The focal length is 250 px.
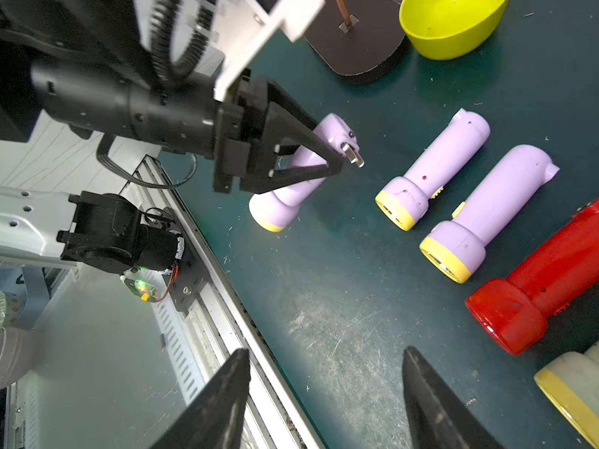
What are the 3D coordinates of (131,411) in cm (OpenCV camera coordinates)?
(-24.8, 26.0, 40.5)

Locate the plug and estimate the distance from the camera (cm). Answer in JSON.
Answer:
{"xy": [354, 156], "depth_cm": 22.2}

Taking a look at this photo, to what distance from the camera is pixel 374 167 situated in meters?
0.305

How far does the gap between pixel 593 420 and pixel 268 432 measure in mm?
270

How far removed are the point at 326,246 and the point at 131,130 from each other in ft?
0.701

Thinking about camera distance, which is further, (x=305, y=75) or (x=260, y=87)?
(x=305, y=75)

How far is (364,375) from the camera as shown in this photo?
9.62 inches

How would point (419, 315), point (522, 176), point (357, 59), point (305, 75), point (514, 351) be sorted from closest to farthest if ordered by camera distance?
point (514, 351) < point (522, 176) < point (419, 315) < point (357, 59) < point (305, 75)

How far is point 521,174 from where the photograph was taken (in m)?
0.193

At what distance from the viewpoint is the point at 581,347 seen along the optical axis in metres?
0.169

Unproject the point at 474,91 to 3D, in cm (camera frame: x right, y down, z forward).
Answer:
(19.8, -14.0, 26.4)

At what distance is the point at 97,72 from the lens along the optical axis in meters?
0.167

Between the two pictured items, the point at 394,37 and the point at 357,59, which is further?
the point at 357,59

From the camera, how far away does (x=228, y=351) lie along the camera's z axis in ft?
1.122

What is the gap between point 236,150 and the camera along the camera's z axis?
7.13 inches

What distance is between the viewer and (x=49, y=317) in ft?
2.127

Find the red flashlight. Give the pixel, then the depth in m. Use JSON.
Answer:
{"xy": [560, 272], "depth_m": 0.163}

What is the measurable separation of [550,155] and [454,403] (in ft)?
0.858

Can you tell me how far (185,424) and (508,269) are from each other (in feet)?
0.828
